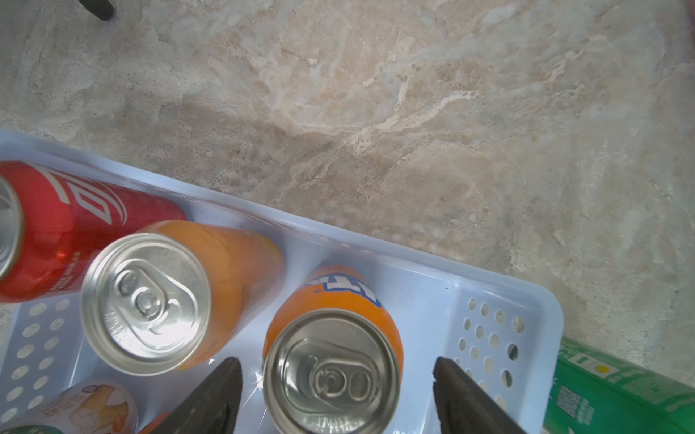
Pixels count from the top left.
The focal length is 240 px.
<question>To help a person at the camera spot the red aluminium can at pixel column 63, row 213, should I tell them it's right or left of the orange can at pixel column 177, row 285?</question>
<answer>left</answer>
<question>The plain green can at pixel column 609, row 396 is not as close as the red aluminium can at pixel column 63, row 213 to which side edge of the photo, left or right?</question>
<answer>left</answer>
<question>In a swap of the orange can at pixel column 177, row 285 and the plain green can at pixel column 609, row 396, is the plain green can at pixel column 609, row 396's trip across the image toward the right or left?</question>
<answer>left</answer>
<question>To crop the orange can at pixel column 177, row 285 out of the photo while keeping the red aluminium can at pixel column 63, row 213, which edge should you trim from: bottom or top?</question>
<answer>bottom</answer>
